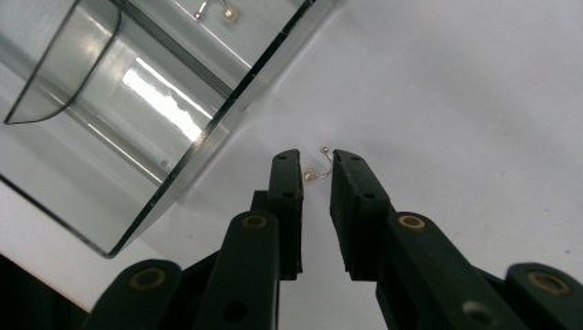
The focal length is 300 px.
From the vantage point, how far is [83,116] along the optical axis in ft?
0.418

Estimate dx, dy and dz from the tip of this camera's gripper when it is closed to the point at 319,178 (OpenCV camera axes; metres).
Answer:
(0.004, -0.001, 0.017)

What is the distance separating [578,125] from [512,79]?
1.32 inches

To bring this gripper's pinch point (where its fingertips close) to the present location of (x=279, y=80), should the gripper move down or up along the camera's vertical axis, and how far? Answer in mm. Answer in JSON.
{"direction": "up", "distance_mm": 41}

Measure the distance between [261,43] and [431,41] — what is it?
65 millimetres

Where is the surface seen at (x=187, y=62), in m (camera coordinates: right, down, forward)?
(-0.042, -0.041, 0.120)

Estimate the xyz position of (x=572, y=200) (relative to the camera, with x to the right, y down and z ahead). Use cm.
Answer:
(11.9, 1.5, 12.6)

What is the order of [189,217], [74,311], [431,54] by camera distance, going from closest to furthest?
1. [431,54]
2. [189,217]
3. [74,311]

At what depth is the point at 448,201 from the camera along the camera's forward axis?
129 millimetres

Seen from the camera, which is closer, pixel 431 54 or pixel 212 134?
pixel 212 134

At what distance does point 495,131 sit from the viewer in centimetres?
12.1

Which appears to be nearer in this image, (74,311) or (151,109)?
(151,109)

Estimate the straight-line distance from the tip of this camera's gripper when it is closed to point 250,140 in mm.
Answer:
34

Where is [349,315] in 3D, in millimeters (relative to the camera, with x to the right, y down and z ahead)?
(29, 73, 144)

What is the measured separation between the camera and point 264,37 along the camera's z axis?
117 millimetres

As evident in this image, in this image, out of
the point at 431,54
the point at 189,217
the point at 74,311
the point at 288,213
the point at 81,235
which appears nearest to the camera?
the point at 288,213

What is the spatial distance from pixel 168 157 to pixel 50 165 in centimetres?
5.5

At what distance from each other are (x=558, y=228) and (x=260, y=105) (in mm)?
139

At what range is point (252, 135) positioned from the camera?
12.6cm

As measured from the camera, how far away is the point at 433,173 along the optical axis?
0.126m

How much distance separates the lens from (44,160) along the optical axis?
0.437 feet

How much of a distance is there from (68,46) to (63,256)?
0.099m

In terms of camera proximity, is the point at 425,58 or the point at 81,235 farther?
the point at 425,58

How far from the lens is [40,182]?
0.136 m

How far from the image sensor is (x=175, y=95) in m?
0.124

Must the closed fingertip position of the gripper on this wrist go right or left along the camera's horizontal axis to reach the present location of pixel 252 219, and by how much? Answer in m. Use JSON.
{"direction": "left", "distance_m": 0.018}

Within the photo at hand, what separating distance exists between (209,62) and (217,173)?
0.153 feet
